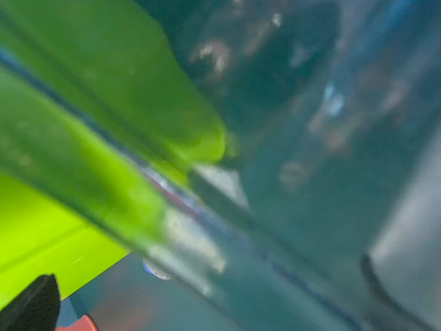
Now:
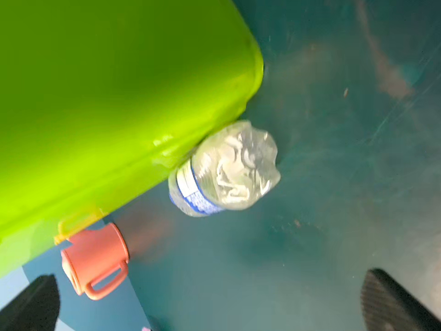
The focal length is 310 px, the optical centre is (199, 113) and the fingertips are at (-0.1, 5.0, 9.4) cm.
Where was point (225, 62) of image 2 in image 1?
[189, 132]
